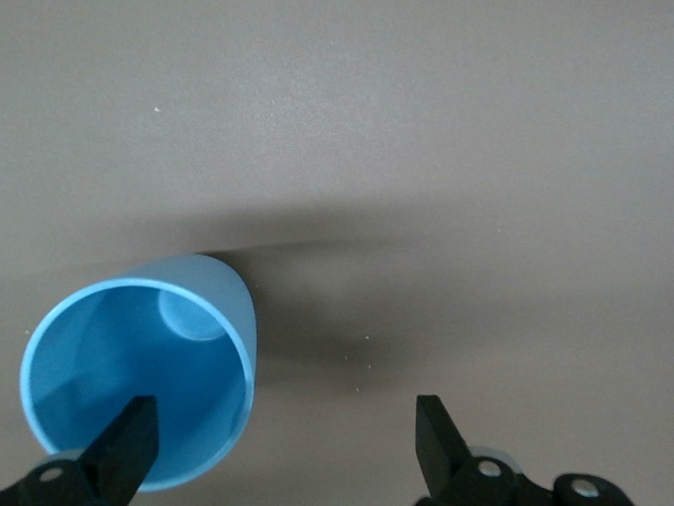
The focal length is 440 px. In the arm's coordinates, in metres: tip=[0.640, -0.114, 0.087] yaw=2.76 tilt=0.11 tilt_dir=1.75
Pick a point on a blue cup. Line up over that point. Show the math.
Blue cup: pixel (165, 329)
Where the gripper would land: (288, 313)
Error right in the image ≈ -0.072 m
Error up in the image ≈ -0.004 m
Image right, in the arm's axes = (cos(yaw), sin(yaw)) = (cos(2.76), sin(2.76)) = (-0.928, 0.372)
Image up, in the arm's axes = (-sin(yaw), cos(yaw)) = (-0.372, -0.928)
Move = error right * image right + error up * image up = -0.072 * (-0.928, 0.372) + (-0.004) * (-0.372, -0.928) = (0.068, -0.023) m
Target = tip + move = (0.640, -0.114) + (0.068, -0.023) = (0.708, -0.137) m
Length of the move = sqrt(0.068^2 + (-0.023)^2) = 0.072 m
Lined up before the move (within 0.02 m)? 0.072 >= 0.02, so no
